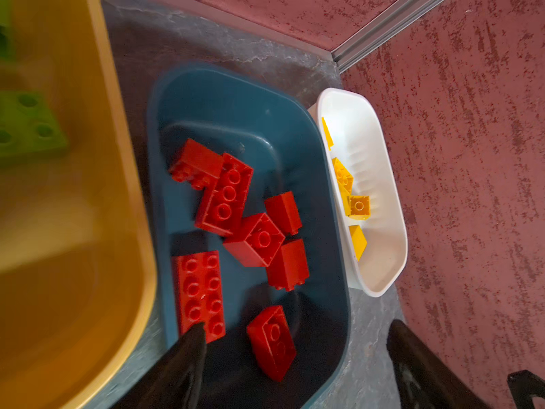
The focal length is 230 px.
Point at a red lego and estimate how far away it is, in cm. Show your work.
Position in the image: (273, 347)
Edge pixels: (253, 351), (292, 338)
Size in the image = √((292 − 253)² + (351 − 338)²) = 41 px
Real size ≈ 3.8 cm
Depth = focal length × real size ÷ size in the image = 230 × 3.8 ÷ 41 = 21.3 cm
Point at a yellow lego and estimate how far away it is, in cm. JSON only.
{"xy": [359, 237], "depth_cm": 32.7}
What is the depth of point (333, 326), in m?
0.23
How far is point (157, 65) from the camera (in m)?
0.20
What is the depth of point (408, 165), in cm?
46.5
